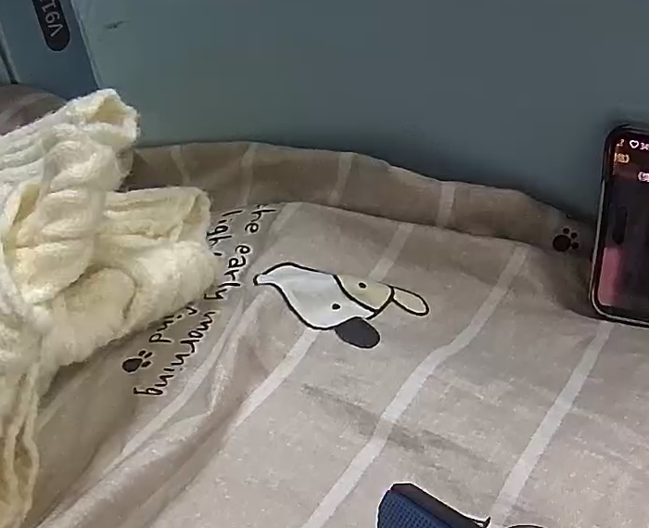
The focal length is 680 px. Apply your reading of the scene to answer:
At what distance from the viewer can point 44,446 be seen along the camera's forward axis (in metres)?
0.219

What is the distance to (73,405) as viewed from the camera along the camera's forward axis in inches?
9.34

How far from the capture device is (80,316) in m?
0.210

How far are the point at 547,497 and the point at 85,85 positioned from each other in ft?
1.149

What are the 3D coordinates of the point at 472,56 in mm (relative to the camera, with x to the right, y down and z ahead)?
(60, -79, 255)

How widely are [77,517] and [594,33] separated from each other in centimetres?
24.0

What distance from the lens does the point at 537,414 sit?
218 millimetres

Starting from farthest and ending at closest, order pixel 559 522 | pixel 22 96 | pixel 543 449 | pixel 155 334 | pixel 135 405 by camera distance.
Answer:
pixel 22 96 > pixel 155 334 > pixel 135 405 > pixel 543 449 > pixel 559 522

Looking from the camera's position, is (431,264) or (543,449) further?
(431,264)

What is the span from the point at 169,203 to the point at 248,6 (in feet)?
0.306

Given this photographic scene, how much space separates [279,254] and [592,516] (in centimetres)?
15.8

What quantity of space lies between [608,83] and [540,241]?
74mm

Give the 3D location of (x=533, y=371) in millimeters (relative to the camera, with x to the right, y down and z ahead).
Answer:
(76, 36, 237)

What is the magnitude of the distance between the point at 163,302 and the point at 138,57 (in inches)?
5.15

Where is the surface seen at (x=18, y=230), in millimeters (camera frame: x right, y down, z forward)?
(-93, -11, 198)

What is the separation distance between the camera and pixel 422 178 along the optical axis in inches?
11.21

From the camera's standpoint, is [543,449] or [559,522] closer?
[559,522]

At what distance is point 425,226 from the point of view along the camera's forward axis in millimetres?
289

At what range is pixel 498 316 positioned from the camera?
267 mm

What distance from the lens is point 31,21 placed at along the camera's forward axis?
368 mm

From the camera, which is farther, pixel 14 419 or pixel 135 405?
pixel 135 405

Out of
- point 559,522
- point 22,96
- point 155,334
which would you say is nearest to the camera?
point 559,522

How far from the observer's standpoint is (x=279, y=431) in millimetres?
223
